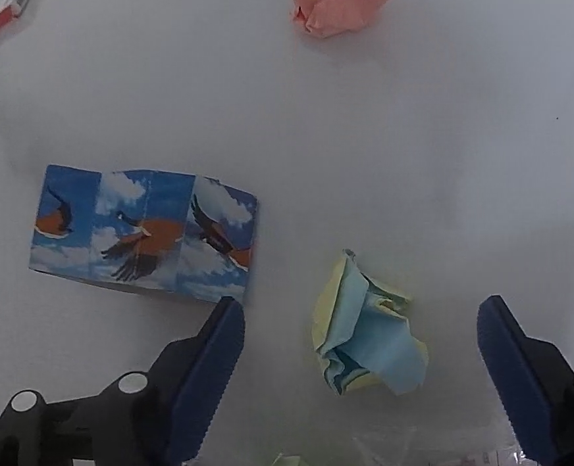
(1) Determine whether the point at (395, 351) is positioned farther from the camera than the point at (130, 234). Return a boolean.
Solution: False
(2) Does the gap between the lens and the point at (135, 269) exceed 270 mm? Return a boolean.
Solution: False
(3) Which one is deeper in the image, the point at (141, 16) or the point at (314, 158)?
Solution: point at (141, 16)
